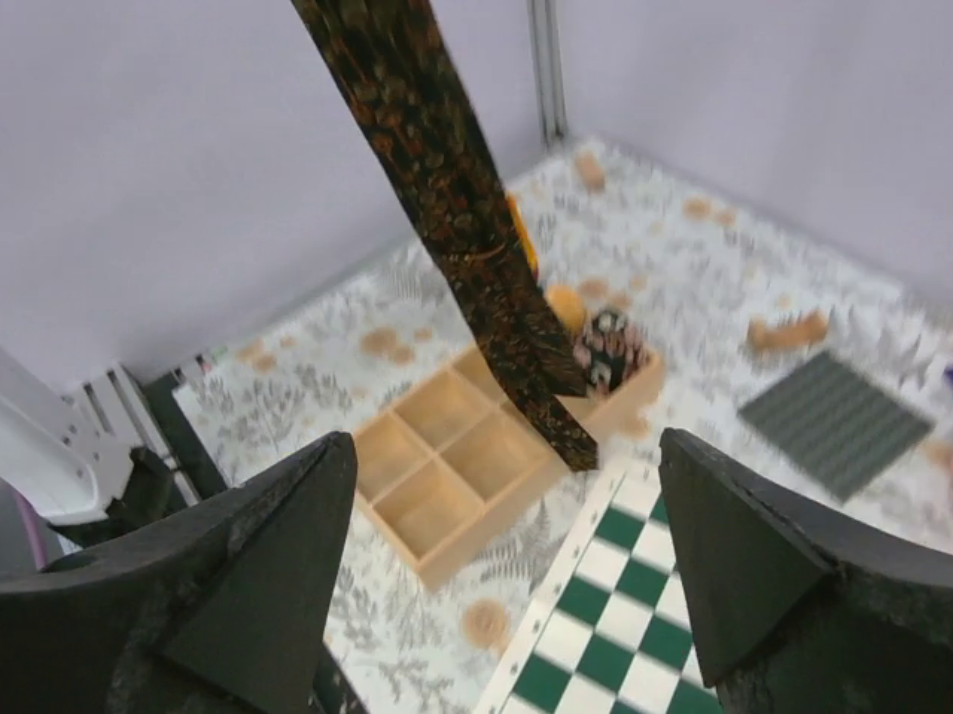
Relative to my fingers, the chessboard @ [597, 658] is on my right.
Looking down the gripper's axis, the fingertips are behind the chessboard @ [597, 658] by 6.8 centimeters.
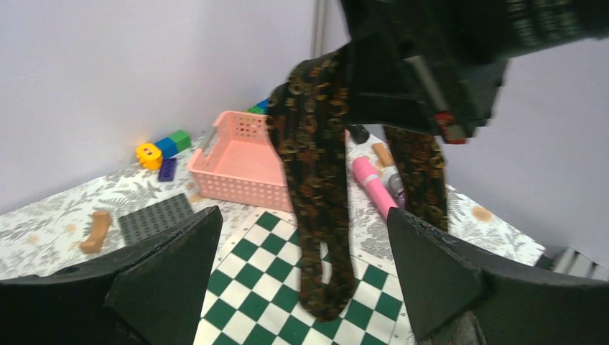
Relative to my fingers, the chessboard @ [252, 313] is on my left.
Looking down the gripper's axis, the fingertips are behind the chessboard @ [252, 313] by 6.2 centimeters.
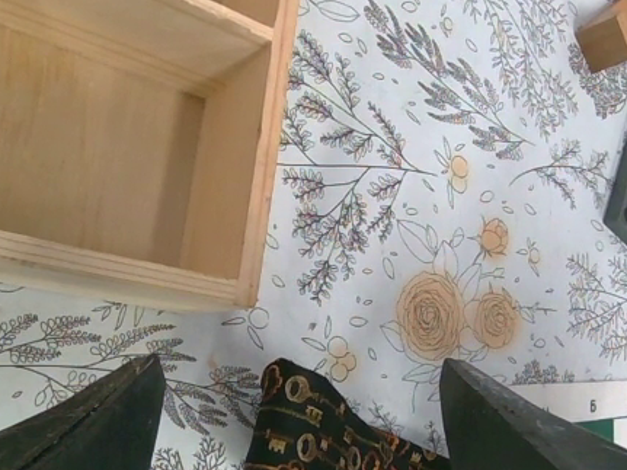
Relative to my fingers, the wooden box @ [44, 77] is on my left.
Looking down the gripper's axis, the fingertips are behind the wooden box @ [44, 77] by 9.5 centimeters.
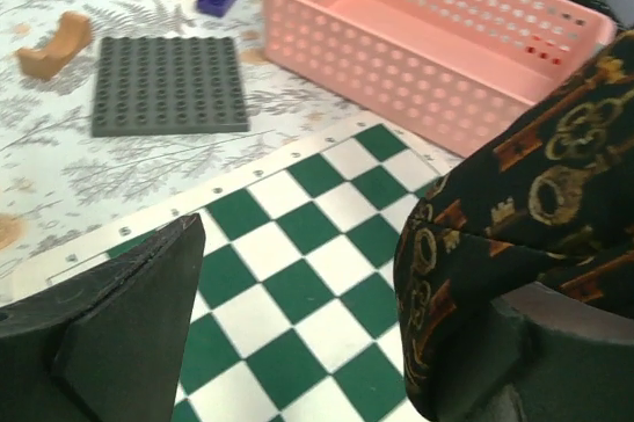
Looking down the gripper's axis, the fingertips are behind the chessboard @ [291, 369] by 1.5 centimeters.
